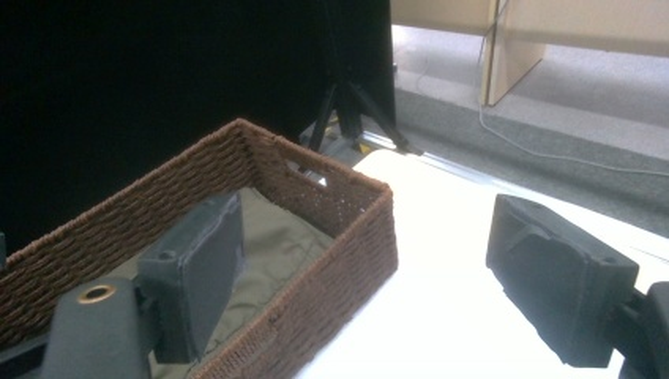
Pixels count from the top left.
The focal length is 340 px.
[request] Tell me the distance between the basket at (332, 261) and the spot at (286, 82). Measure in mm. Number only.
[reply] 1214
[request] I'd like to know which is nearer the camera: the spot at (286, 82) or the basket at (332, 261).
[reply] basket at (332, 261)
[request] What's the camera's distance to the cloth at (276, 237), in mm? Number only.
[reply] 407
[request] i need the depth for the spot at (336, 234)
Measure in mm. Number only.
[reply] 438
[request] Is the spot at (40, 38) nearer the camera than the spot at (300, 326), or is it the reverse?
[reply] spot at (300, 326)
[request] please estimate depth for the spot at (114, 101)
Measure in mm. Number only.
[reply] 977
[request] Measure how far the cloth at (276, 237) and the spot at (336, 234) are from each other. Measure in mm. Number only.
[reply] 78
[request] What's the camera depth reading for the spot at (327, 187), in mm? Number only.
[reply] 383
